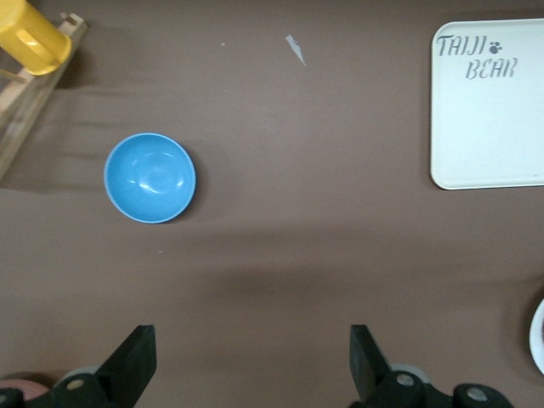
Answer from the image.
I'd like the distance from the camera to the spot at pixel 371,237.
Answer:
55.6 cm.
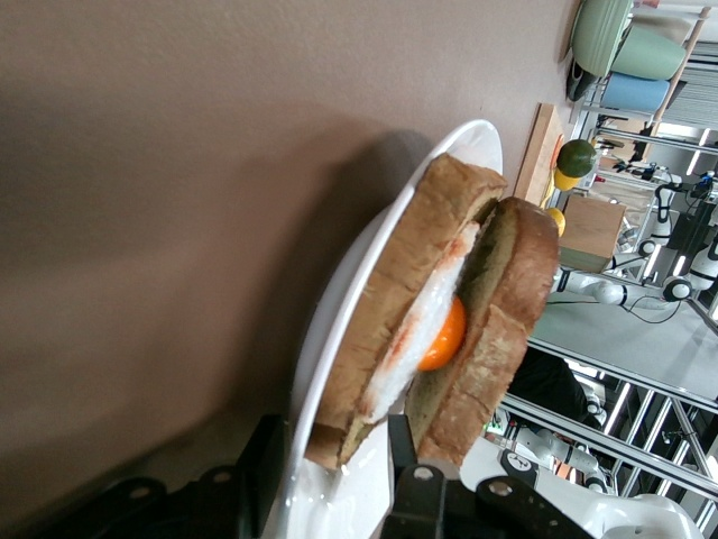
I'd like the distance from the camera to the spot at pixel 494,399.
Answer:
15.2 cm.
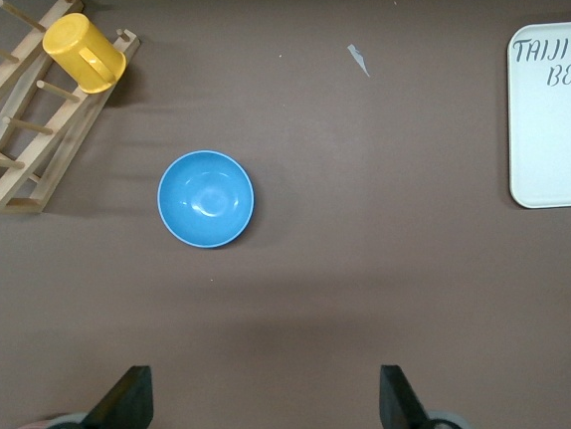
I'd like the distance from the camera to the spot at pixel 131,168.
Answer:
58.8 cm.
